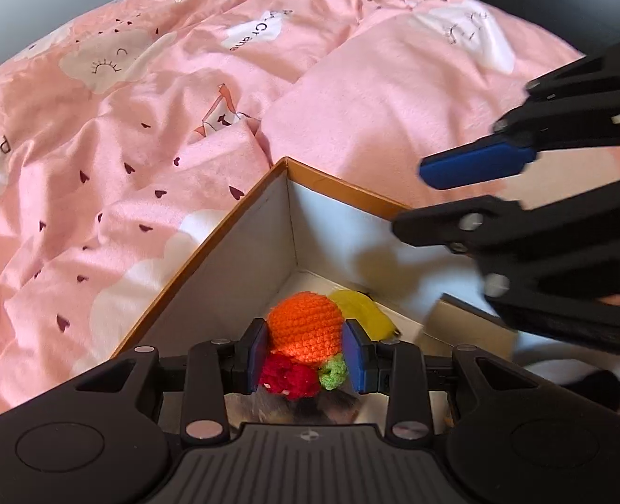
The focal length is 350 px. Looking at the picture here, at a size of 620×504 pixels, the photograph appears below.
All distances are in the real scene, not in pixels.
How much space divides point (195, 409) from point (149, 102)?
0.417m

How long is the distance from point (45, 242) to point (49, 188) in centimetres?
6.1

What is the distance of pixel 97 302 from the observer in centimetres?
22.3

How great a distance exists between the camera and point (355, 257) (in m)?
0.231

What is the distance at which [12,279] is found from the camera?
0.807 ft

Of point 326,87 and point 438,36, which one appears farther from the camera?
point 438,36

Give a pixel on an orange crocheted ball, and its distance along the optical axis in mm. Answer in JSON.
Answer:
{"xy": [304, 324], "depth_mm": 156}

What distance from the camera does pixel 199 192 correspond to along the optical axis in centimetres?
28.5

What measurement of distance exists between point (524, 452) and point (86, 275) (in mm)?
294

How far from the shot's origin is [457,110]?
0.254 metres

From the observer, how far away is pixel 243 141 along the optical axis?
31.7 centimetres

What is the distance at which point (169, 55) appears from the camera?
19.22 inches

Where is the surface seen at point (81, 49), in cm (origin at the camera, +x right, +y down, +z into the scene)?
(-40.2, -35.3, 44.2)

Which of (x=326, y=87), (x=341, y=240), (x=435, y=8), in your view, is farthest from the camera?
(x=435, y=8)

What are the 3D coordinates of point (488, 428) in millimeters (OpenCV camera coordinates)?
(35, 35, 56)

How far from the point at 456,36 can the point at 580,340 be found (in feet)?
1.468

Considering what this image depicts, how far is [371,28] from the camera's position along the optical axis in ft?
1.190

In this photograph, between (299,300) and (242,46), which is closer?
(299,300)

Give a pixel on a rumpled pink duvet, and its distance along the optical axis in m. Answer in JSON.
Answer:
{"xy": [118, 117], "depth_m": 0.344}
